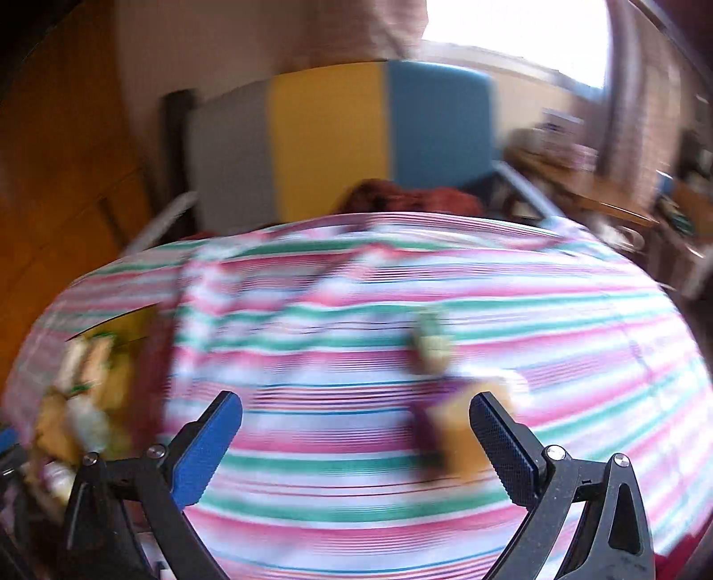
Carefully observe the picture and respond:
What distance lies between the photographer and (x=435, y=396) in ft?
0.816

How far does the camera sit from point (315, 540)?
16.1cm

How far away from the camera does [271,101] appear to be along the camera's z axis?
673mm

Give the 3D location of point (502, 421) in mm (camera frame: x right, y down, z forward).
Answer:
(53, 40, 82)

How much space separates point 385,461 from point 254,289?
11.05 inches

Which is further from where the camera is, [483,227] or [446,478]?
[483,227]

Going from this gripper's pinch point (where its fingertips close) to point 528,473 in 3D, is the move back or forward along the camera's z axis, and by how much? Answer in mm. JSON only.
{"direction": "back", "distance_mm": 71}

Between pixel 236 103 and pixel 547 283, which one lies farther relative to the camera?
pixel 236 103

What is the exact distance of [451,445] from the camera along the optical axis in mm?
177

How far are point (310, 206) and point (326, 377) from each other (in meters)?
0.747

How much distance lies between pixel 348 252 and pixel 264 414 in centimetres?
24.2

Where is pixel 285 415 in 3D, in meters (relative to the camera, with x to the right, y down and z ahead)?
(-0.066, 0.100, 0.244)

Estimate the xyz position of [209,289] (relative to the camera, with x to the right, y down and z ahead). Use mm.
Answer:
(-220, -32, 373)

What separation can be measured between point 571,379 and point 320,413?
28.4cm

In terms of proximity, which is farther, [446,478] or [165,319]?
[165,319]

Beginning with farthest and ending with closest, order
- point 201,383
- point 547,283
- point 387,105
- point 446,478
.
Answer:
point 387,105
point 547,283
point 201,383
point 446,478

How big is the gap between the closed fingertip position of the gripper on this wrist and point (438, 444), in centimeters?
14.0

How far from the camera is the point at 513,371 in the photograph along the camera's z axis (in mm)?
258

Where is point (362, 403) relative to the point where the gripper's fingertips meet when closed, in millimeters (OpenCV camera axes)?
(6, 52, 122)

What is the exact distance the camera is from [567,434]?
0.638ft

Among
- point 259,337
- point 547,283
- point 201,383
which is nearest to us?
point 201,383

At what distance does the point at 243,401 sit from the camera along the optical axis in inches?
9.97

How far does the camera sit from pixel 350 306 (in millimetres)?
338

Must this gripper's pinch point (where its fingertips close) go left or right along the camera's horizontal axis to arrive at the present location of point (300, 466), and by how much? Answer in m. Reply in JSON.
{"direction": "left", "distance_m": 0.049}

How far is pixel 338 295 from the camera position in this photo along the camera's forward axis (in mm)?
347

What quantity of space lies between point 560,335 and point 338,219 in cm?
40.0
